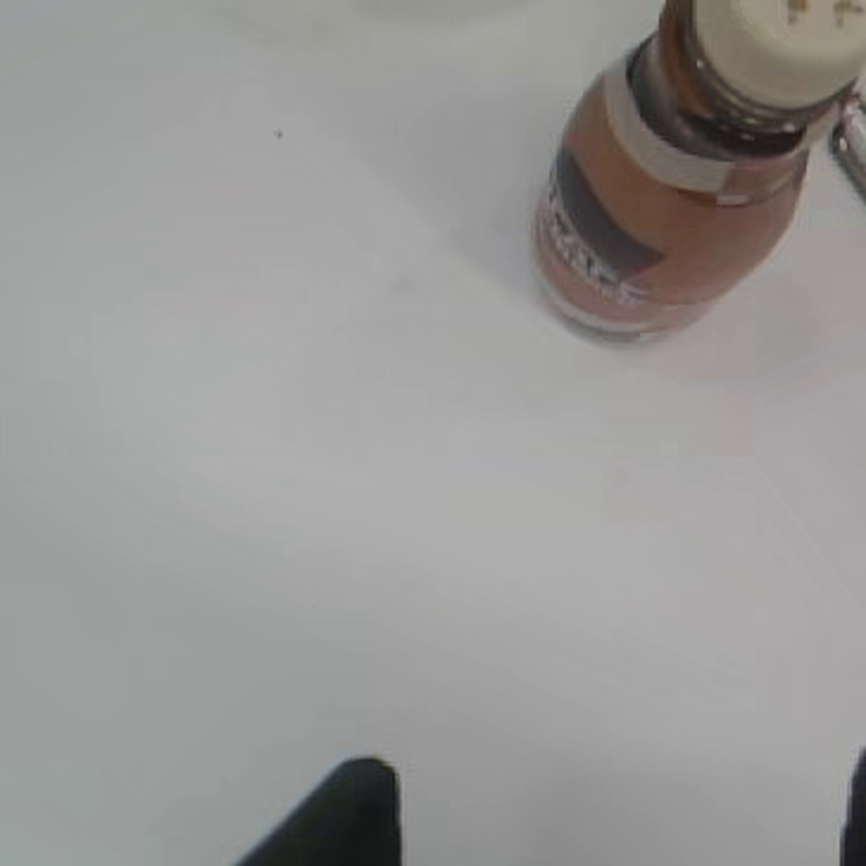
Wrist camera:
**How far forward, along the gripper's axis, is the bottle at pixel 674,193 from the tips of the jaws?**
15.2 cm

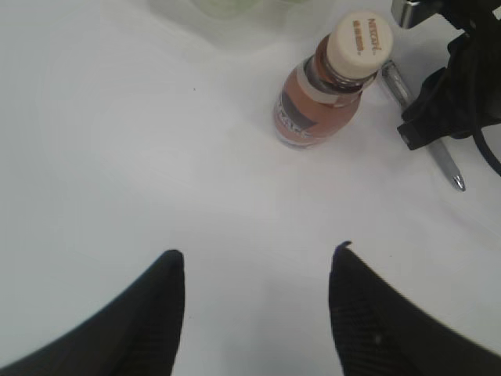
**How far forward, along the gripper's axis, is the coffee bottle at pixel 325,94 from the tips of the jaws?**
14.1 cm

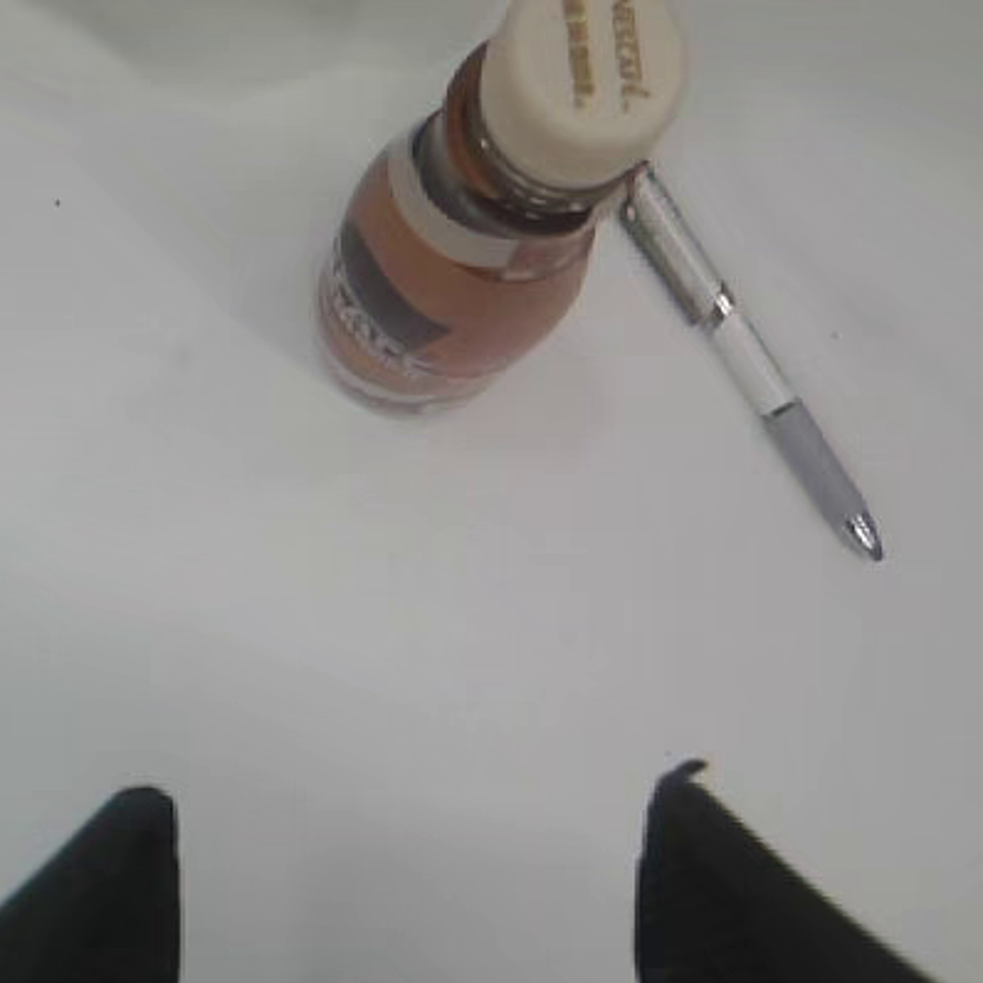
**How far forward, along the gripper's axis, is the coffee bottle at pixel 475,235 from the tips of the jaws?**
14.2 cm

